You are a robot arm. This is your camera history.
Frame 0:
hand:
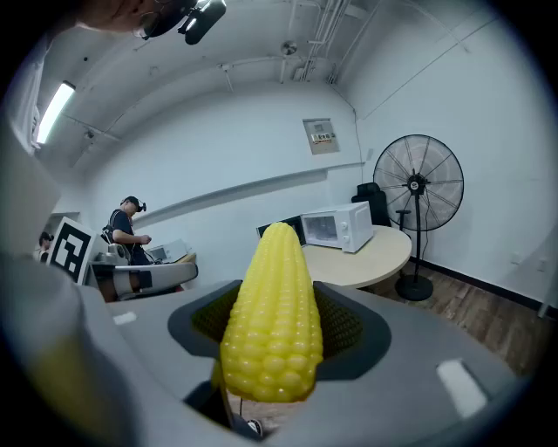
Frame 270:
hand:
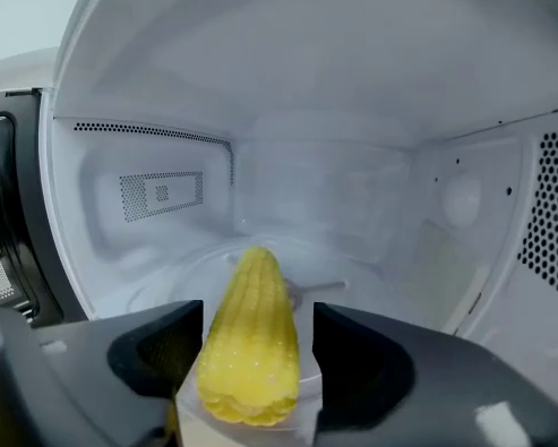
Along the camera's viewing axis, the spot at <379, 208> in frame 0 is 1.59 m out.
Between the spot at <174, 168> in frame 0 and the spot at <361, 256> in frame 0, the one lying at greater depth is the spot at <174, 168> in frame 0.
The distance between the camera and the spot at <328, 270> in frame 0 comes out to 0.60 m.
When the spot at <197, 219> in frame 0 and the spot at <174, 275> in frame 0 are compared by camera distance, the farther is the spot at <197, 219> in frame 0.
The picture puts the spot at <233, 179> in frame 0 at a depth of 1.57 m.
